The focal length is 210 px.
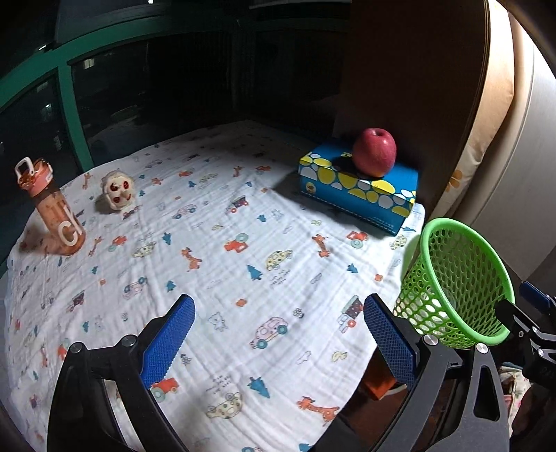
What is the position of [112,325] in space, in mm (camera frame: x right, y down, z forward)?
(-245, 132, 226)

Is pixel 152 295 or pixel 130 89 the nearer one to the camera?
pixel 152 295

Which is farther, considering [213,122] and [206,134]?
[213,122]

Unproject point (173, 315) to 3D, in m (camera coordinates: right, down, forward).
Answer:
(-0.048, 0.037, 0.087)

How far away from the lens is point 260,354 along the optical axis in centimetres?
22.9

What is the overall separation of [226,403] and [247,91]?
928 millimetres

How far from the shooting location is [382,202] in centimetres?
33.1

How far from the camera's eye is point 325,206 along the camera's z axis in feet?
1.38

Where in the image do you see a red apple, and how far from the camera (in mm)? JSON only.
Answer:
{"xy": [374, 152], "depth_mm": 302}

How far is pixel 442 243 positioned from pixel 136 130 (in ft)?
2.90

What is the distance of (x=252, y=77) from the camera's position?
0.67 meters

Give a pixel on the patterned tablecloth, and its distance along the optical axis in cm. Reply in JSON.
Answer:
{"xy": [209, 243], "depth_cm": 34.4}

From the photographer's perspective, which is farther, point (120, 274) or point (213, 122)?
point (213, 122)

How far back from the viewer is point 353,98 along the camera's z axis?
1.290 ft

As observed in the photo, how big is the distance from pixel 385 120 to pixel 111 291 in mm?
623

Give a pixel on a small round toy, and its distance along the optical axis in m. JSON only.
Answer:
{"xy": [117, 190], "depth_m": 0.356}

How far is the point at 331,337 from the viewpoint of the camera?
0.24 m

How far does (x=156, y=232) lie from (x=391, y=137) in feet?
1.50

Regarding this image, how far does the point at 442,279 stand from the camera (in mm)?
410

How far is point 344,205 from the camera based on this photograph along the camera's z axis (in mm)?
394

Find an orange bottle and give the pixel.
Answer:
[52,208]

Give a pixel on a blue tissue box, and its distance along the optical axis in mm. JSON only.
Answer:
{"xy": [358, 194], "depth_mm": 350}
